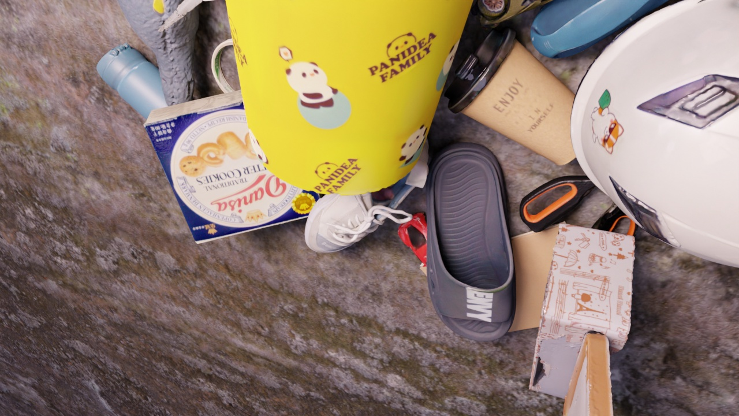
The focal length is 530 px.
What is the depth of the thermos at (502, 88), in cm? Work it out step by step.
Opposite edges: (445, 89), (575, 156)
Physical size parallel to the image plane ~ 14.1 cm
Apparent size = sqrt((575 - 445)**2 + (156 - 89)**2) = 146 px
Distance = focal length * physical size / apparent size = 530 * 14.1 / 146 = 51.2 cm
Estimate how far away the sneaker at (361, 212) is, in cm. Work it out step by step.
Opposite edges: (304, 239), (427, 175)
Physical size parallel to the image plane ~ 17.1 cm
Apparent size = sqrt((427 - 304)**2 + (239 - 175)**2) = 139 px
Distance = focal length * physical size / apparent size = 530 * 17.1 / 139 = 65.2 cm
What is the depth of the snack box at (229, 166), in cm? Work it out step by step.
Opposite edges: (203, 98), (260, 228)
Physical size parallel to the image plane ~ 18.3 cm
Apparent size = sqrt((260 - 203)**2 + (228 - 98)**2) = 142 px
Distance = focal length * physical size / apparent size = 530 * 18.3 / 142 = 68.3 cm
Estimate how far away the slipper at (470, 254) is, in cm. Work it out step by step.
Opposite edges: (470, 142), (470, 339)
Physical size parallel to the image plane ~ 23.3 cm
Apparent size = 339 - 142 = 197 px
Distance = focal length * physical size / apparent size = 530 * 23.3 / 197 = 62.7 cm
